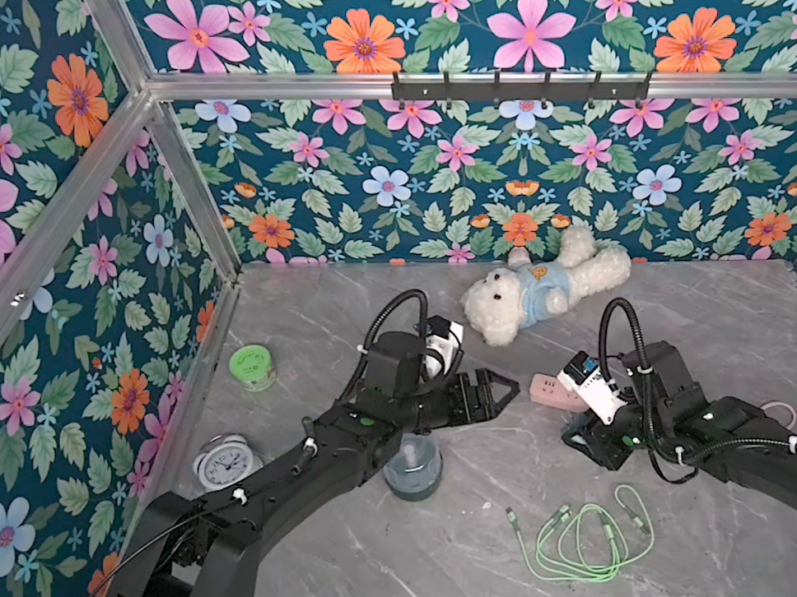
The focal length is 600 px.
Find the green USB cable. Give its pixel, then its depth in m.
(585, 543), 0.877 m
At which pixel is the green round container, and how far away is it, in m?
(251, 364), 1.020 m
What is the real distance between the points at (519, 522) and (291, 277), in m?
0.688
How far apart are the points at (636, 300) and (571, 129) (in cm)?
35.1
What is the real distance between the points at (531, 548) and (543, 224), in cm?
61.1
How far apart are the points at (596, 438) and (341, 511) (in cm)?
41.4
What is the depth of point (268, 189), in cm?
112.0
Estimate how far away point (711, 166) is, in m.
1.093
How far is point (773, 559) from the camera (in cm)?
86.6
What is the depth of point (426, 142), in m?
1.045
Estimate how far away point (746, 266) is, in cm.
124.0
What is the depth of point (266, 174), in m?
1.092
